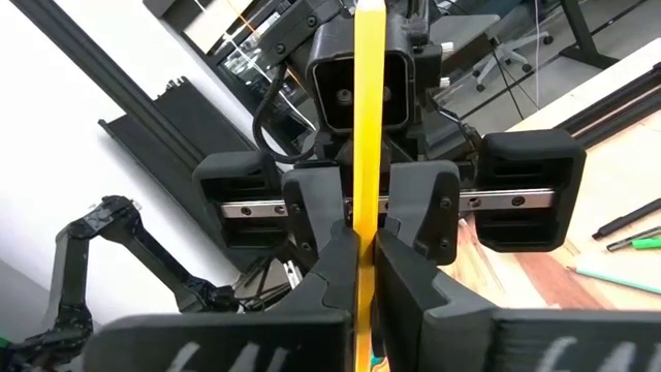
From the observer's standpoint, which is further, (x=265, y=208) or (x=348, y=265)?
(x=265, y=208)

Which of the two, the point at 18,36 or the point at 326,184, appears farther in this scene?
the point at 18,36

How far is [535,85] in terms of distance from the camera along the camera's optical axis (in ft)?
8.060

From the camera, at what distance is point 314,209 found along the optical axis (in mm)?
157

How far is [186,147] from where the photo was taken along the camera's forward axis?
0.559 m

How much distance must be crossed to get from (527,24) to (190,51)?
128.51 inches

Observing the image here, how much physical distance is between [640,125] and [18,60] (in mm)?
3733

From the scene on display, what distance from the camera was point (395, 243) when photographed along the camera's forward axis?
3.65 inches

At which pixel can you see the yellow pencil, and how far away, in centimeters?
[368,155], 9.3 centimeters

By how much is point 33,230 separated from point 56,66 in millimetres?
1350

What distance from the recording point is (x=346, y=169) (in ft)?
0.549

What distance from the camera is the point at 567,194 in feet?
0.537

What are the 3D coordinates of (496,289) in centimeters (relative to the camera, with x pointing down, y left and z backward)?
(13.7, -21.4, -44.4)

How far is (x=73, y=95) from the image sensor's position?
279.1 centimetres

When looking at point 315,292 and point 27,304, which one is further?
point 27,304

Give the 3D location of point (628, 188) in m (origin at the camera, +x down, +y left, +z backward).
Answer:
(0.002, -0.378, -0.429)

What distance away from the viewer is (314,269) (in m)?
0.076

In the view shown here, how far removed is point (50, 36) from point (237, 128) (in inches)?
122.03
